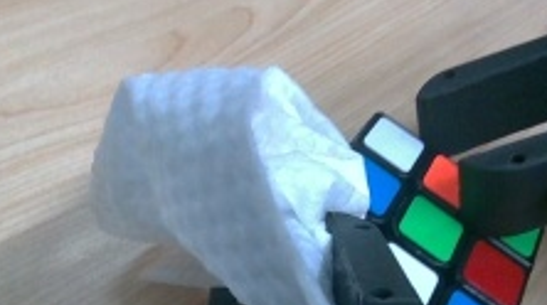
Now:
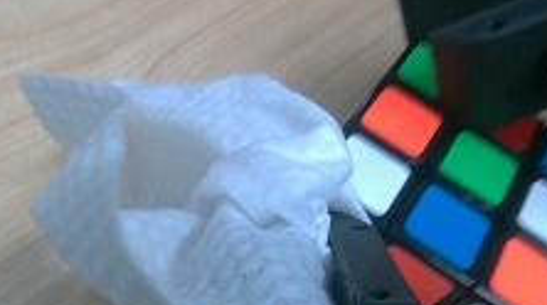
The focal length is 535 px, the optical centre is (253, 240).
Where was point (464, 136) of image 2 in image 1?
moved
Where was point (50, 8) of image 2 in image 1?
[83, 80]
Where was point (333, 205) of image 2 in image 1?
moved
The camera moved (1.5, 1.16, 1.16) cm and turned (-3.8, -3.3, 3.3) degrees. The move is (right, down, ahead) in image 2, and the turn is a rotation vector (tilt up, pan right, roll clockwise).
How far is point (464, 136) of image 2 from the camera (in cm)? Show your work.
In image 1: it moved, so can't triangulate
Depth by eye ≈ 11.4 cm
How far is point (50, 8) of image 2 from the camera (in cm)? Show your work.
In image 1: (83, 80)
Lens distortion: small
Without the rotation = (83, 80) rotated by (3.8, 3.3, -3.3) degrees = (103, 53)
Disparity in x = 103 - 50 = 53 px
Pixels from centre = 103 - 253 = -150 px
Depth = (focal length · move right - pixels from centre · move ahead) / disparity = (535 · 1.5 - (-150) · 1.16) / 53 = (802.5 - (-174)) / 53 = 976.5 / 53 = 18.4 cm
